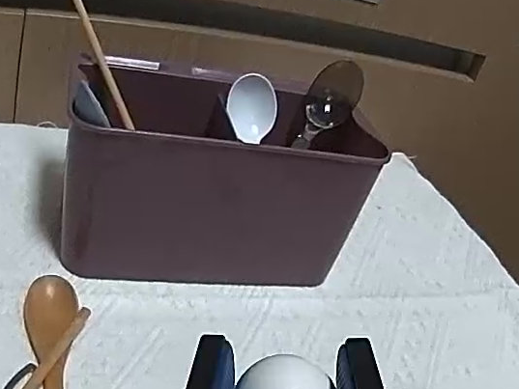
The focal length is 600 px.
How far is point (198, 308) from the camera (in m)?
0.355
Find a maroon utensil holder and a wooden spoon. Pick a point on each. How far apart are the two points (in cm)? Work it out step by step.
Maroon utensil holder: pixel (163, 201), depth ≈ 32.5 cm
Wooden spoon: pixel (50, 305), depth ≈ 30.5 cm
Offset in the image plane ≈ 8.4 cm
Depth offset = 32.5 - 30.5 = 2.0 cm
Total distance = √(offset in the image plane² + depth offset²) = √(8.4² + 2.0²) = 8.6 cm
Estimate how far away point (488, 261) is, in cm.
49.4
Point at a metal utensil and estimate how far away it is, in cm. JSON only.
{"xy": [335, 92], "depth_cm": 39.4}
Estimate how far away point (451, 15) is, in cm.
54.4
